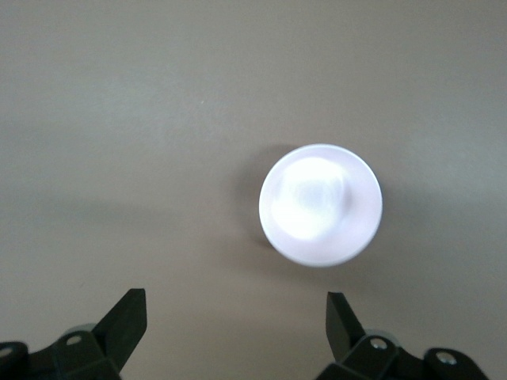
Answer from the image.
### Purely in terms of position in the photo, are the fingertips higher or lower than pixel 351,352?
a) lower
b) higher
b)

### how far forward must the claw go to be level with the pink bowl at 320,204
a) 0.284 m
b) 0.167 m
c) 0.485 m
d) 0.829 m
b)

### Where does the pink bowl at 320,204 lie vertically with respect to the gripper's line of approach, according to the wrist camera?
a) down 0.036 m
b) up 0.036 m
b)

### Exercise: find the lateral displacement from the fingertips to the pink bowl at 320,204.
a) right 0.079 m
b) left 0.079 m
a)

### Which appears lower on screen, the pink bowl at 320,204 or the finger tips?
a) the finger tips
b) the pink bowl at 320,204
a)

